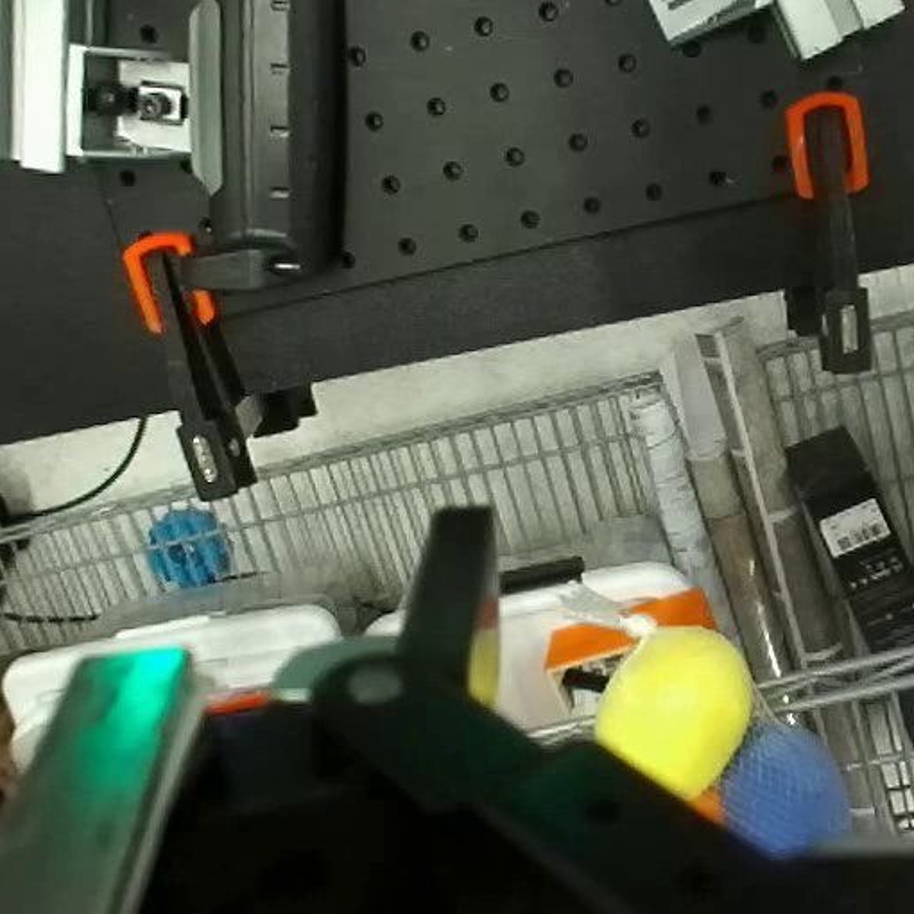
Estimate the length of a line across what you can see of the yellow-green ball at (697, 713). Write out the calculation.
Real size ≈ 6.3 cm
Opposite edges: (621, 666), (741, 741)
Size in the image = √((741 - 621)² + (741 - 666)²) = 142 px
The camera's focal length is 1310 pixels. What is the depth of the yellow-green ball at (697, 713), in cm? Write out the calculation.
Distance = focal length · real size / size in the image = 1310 · 6.3 / 142 = 58.1 cm
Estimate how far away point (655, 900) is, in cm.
7.8
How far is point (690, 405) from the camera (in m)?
1.169
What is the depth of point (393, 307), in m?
0.549
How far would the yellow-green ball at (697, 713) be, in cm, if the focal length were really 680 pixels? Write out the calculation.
Distance = focal length · real size / size in the image = 680 · 6.3 / 142 = 30.2 cm
